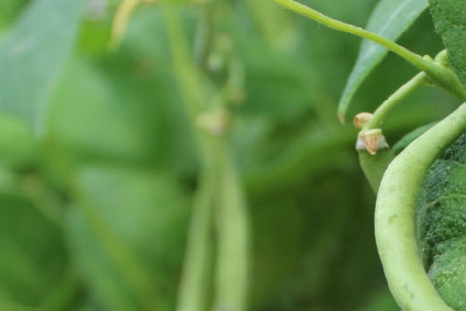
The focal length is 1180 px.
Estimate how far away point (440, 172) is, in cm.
26.2
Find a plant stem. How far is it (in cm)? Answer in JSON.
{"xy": [394, 100], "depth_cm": 25.3}
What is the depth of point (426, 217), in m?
0.26
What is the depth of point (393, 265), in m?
0.23
